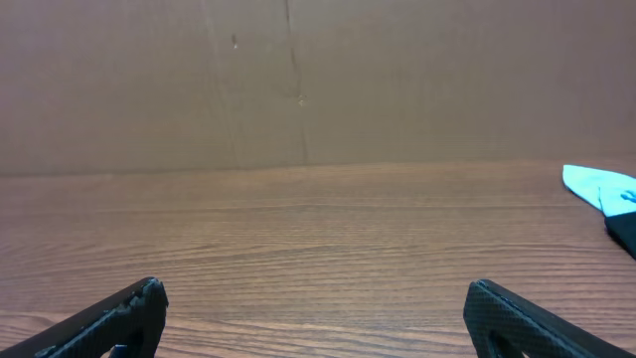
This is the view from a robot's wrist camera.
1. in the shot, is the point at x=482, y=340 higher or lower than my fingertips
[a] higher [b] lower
[b] lower
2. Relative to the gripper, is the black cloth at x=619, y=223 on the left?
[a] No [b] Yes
[a] No
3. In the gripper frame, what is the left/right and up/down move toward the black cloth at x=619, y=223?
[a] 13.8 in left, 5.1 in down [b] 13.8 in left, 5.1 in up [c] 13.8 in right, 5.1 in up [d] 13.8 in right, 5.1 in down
[d] 13.8 in right, 5.1 in down
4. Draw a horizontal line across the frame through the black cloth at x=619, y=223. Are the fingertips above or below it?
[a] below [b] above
[a] below
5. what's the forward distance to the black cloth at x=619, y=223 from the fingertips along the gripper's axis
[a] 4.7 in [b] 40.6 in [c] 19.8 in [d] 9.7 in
[d] 9.7 in
